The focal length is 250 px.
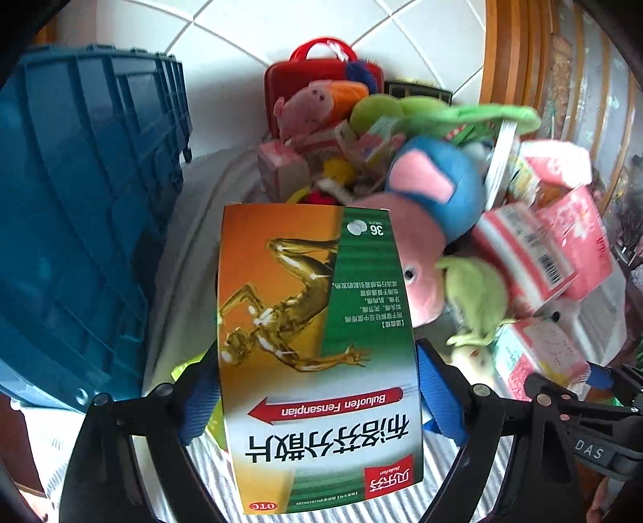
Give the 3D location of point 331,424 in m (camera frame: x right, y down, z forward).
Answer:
(0.004, 0.058, 0.081)

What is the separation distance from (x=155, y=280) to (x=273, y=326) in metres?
0.28

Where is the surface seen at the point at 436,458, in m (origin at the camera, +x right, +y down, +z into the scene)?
(0.096, 0.156, 0.144)

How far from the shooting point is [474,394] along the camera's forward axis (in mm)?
67

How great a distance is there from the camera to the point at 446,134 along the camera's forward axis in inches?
8.77

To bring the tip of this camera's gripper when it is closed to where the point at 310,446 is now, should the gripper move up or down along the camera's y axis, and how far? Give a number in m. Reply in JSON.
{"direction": "down", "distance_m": 0.032}

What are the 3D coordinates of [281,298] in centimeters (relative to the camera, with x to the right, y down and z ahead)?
(-1.6, 1.1, 9.7)

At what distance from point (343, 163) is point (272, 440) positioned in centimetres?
35.2

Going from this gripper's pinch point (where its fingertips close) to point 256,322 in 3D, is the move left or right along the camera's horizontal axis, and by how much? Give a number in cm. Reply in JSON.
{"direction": "left", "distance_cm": 2.5}

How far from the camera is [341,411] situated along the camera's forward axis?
0.276 ft

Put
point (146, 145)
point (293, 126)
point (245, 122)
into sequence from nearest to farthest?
point (146, 145) < point (293, 126) < point (245, 122)

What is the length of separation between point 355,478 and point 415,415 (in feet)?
0.12

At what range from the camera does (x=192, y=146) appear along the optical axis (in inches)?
23.08

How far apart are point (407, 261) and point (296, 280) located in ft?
0.34

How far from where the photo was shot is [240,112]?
1.865ft

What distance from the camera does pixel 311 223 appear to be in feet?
0.37

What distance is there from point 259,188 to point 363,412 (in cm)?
39.6

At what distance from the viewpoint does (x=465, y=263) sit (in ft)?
0.56

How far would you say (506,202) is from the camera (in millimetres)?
233

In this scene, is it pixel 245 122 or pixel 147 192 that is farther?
pixel 245 122

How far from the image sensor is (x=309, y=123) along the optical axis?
1.063ft

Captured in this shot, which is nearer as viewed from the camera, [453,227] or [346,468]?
[346,468]

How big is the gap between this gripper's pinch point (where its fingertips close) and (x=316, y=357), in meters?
0.04

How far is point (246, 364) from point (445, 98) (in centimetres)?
89.7

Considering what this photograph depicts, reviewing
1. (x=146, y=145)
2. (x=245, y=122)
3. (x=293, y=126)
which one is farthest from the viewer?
(x=245, y=122)

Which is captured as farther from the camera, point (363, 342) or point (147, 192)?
point (147, 192)

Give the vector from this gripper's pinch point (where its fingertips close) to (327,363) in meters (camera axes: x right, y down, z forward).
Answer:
(0.003, 0.001, -0.040)
